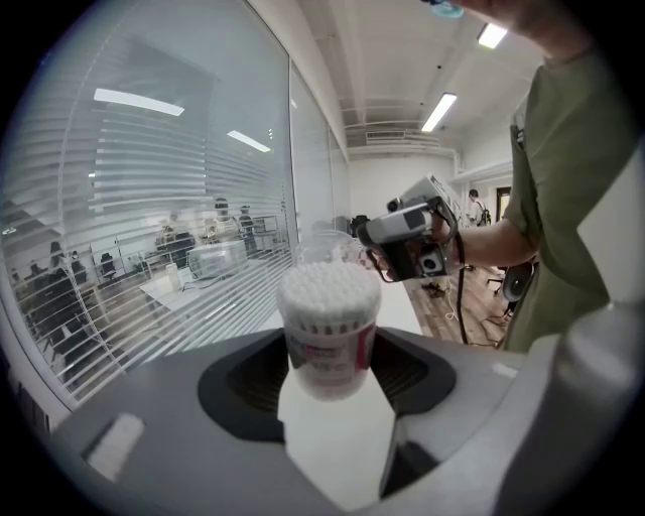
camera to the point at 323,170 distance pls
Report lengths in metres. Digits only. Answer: 1.397
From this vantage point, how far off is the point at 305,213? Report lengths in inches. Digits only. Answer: 39.6
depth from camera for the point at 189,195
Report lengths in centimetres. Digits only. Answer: 31.5
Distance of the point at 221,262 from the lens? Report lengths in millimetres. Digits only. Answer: 431
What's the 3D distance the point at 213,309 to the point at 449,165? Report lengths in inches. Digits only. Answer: 202.9
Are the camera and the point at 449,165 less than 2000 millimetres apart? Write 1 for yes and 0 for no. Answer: 0
